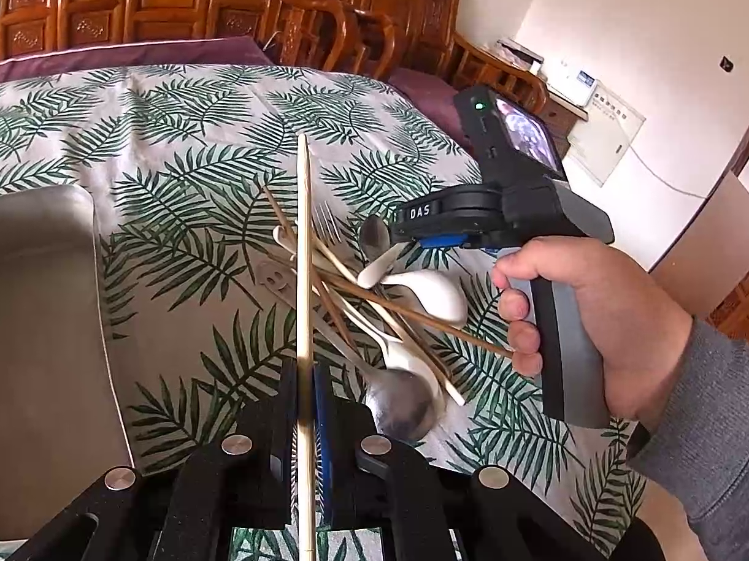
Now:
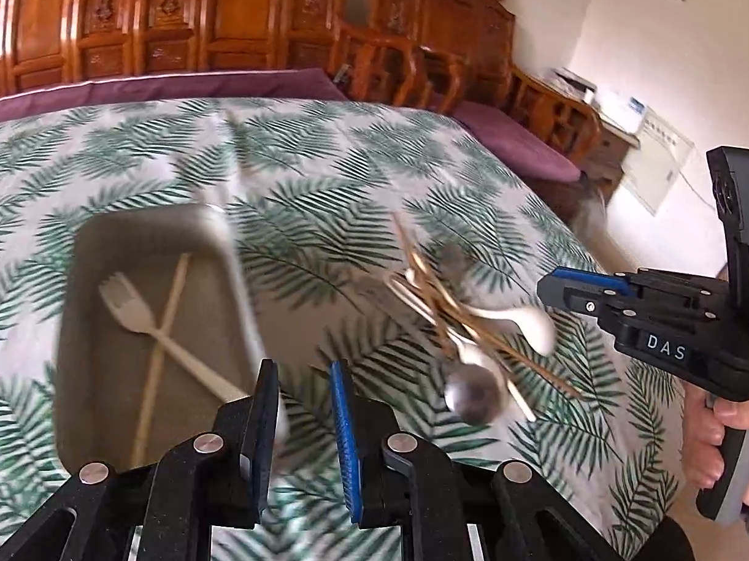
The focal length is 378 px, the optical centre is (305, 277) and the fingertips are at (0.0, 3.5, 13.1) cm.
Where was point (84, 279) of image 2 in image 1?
out of view
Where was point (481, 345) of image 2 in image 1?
[407, 342]
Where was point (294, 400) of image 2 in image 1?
[172, 423]
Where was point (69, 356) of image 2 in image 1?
out of view
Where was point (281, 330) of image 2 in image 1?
[161, 333]
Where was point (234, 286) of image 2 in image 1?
[95, 282]
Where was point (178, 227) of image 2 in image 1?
[42, 214]
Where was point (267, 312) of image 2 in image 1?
[144, 312]
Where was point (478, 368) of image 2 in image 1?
[407, 374]
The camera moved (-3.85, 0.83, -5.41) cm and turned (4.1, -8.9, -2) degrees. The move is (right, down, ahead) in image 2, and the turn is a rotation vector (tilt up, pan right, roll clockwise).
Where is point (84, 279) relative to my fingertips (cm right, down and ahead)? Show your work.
Same point in image 1: out of view, so can't triangulate
Depth ~ 24.2 cm
Right of the camera ~ -16.1 cm
Down from the camera ~ 0.1 cm
Offset = (right, down, depth) - fingertips = (-16.1, 0.1, 24.2) - (0.0, 3.5, 13.1) = (-16.1, -3.4, 11.1) cm
Between the fingers? no
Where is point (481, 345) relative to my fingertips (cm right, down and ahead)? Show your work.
Same point in image 1: (407, 342)
Lens distortion: too large to triangulate
Depth ~ 28.7 cm
Right of the camera ~ 14.7 cm
Down from the camera ~ 5.6 cm
Offset = (right, down, depth) - fingertips = (14.7, 5.6, 28.7) - (0.0, 3.5, 13.1) = (14.7, 2.1, 15.6) cm
Between the fingers? no
